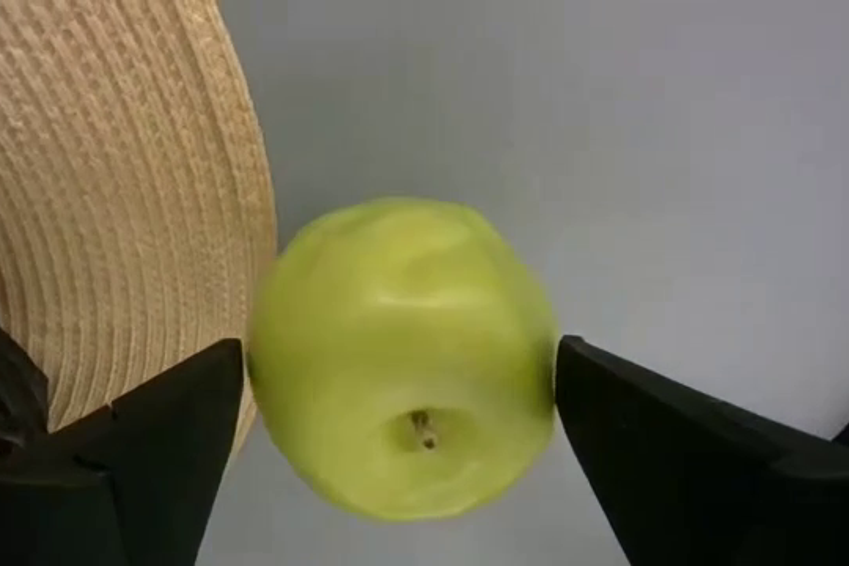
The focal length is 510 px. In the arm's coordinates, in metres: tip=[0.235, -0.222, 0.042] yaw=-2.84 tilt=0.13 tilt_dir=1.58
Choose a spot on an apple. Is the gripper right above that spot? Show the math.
Apple: pixel (400, 354)
Where the gripper would land: (408, 365)
Offset right in the picture ≈ -0.002 m
Offset up in the picture ≈ 0.010 m
Picture right, in the arm's axes = (cos(yaw), sin(yaw)) = (cos(-2.84), sin(-2.84)) = (-0.955, -0.297)
Picture up, in the arm's axes = (-sin(yaw), cos(yaw)) = (0.297, -0.955)
Move = offset right × picture right + offset up × picture up = -0.002 × (-0.955, -0.297) + 0.010 × (0.297, -0.955) = (0.005, -0.009) m
New position = tip + move = (0.235, -0.222) + (0.005, -0.009) = (0.240, -0.231) m
Length of the move = √(0.005² + (-0.009)²) = 0.010 m
Lined up (within 0.02 m)? 0.010 < 0.02, so yes
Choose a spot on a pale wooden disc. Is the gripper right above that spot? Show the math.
Pale wooden disc: pixel (112, 205)
Where the gripper would land: (408, 365)
Offset right in the picture ≈ -0.078 m
Offset up in the picture ≈ 0.021 m
Picture right, in the arm's axes = (cos(yaw), sin(yaw)) = (cos(-2.84), sin(-2.84)) = (-0.955, -0.297)
Picture up, in the arm's axes = (-sin(yaw), cos(yaw)) = (0.297, -0.955)
Move = offset right × picture right + offset up × picture up = -0.078 × (-0.955, -0.297) + 0.021 × (0.297, -0.955) = (0.081, 0.003) m
New position = tip + move = (0.235, -0.222) + (0.081, 0.003) = (0.316, -0.219) m
Length of the move = √(0.081² + 0.003²) = 0.081 m
Lined up (within 0.02 m)? 0.081 ≥ 0.02, so no
